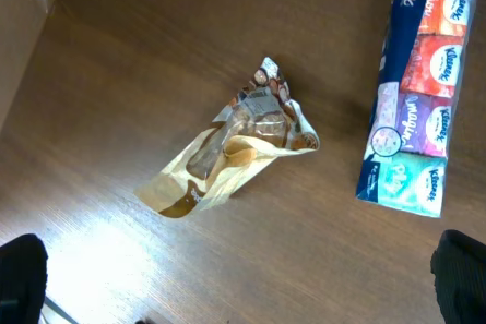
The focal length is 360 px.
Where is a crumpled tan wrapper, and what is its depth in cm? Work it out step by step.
Location: (233, 150)
Edges: (181, 217), (293, 100)
Size in the image = √((293 - 181)² + (217 - 100)²) = 162 px
Physical size ≈ 17.3 cm
Distance from the camera = focal length · physical size / size in the image = 360 · 17.3 / 162 = 38.4 cm
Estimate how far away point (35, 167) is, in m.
0.53
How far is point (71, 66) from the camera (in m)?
0.53
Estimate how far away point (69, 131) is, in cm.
51.7
